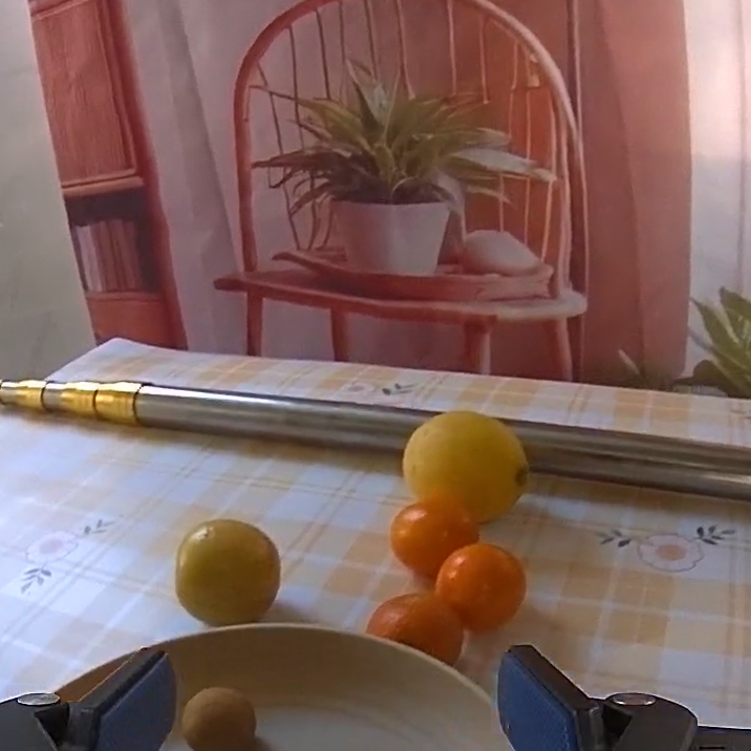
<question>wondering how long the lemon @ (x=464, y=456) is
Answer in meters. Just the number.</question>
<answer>0.060</answer>
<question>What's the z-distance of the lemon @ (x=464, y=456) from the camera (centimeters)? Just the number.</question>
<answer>36.5</answer>
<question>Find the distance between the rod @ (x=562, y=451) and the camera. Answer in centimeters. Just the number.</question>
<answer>40.1</answer>
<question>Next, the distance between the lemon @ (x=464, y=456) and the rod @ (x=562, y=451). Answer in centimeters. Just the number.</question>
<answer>6.9</answer>
